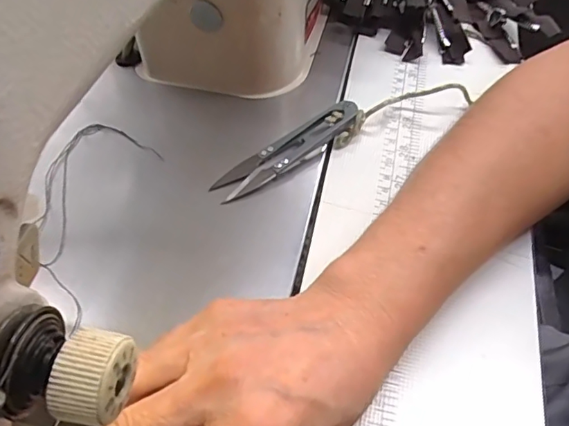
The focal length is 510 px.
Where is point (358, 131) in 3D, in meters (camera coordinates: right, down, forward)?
(0.047, -0.052, 0.320)

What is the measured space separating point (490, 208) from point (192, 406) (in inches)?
6.41

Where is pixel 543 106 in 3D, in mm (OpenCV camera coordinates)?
(133, -55, 260)

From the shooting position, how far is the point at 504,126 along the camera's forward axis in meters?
0.258

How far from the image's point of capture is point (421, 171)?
258mm

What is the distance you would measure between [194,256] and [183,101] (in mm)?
117

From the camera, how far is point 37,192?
0.959 ft

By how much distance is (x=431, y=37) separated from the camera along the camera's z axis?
0.376 metres

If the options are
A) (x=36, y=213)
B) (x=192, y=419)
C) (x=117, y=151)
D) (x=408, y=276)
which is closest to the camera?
(x=192, y=419)

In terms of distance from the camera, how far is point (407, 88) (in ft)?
1.156

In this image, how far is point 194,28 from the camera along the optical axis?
1.010 feet

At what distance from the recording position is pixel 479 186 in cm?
24.5

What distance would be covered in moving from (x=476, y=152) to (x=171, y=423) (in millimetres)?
186

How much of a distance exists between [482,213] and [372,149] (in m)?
0.096

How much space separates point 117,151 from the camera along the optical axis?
1.030 ft

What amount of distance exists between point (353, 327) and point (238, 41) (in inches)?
7.58

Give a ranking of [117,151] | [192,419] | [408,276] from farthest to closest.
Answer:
[117,151]
[408,276]
[192,419]

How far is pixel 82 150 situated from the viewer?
31.3 centimetres

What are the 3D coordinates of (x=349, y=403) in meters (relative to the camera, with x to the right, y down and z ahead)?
(0.025, 0.073, 0.194)

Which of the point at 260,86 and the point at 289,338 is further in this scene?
the point at 260,86

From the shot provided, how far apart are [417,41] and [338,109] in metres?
0.101

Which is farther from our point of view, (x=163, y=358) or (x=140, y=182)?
(x=140, y=182)
